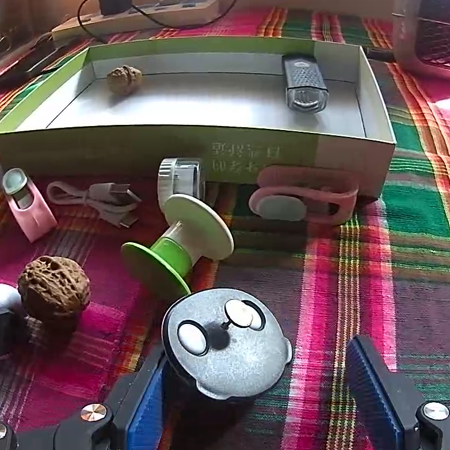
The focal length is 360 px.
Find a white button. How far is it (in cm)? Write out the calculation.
Position in the image: (191, 335)
Endpoints: (179, 325), (205, 351)
Apparent size = √((205 - 179)² + (351 - 325)²) = 37 px
True size ≈ 1.1 cm
Depth = focal length · true size / apparent size = 360 · 1.1 / 37 = 10.7 cm
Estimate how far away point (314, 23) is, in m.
0.408
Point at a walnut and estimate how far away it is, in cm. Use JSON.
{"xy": [53, 286], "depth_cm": 11.6}
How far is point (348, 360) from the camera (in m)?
0.113
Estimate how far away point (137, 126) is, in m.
0.157
